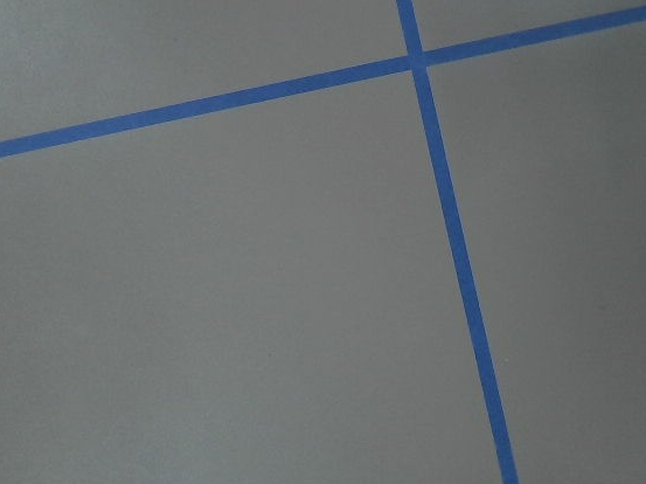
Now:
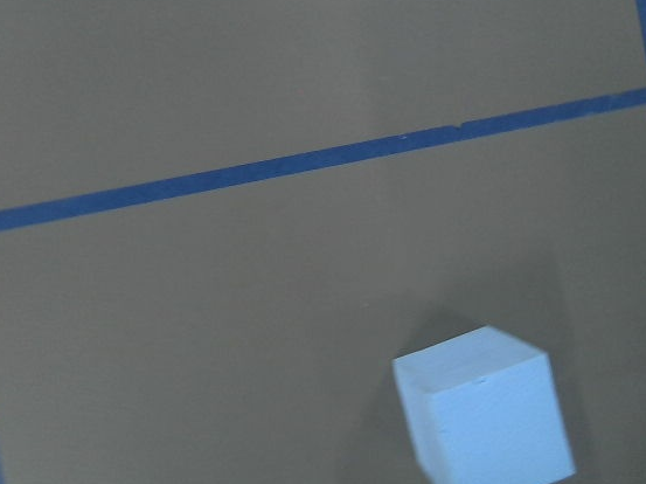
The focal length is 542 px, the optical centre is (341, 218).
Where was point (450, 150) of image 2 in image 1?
out of view
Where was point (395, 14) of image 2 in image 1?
out of view
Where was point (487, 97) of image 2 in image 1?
out of view
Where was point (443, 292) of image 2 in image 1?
out of view
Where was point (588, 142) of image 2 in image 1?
out of view
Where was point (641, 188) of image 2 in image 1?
out of view
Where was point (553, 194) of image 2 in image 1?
out of view
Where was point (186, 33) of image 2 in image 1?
out of view
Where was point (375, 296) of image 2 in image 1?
out of view
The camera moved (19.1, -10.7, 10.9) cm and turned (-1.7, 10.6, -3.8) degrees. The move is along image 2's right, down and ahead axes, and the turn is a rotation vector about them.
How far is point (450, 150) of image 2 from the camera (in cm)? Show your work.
Match in image 1: out of view, so can't triangulate
Depth by eye ≈ 30.1 cm
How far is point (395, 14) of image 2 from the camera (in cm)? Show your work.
Match in image 1: out of view, so can't triangulate
Depth by eye ≈ 29.3 cm
